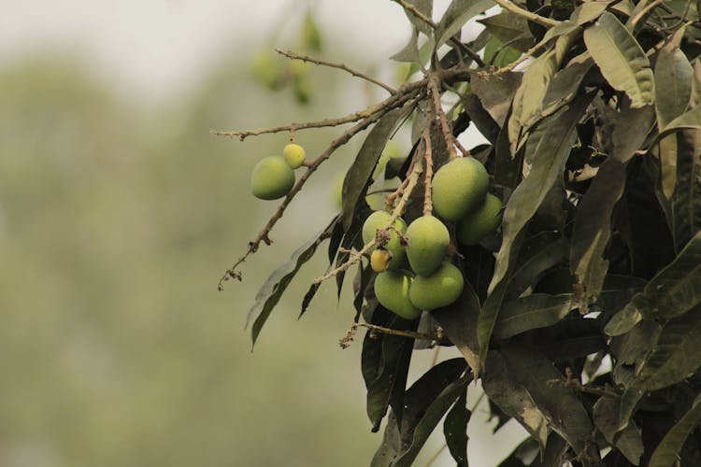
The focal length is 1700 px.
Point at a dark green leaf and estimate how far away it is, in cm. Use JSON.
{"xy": [528, 204], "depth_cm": 138.9}
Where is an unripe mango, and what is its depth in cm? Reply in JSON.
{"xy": [459, 188], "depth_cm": 147.0}
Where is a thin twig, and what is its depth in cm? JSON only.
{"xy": [300, 184], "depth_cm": 164.4}
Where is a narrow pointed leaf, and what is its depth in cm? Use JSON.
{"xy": [281, 282], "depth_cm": 165.9}
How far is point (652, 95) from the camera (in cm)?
137.8
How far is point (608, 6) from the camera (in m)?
1.438
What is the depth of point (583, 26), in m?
1.425
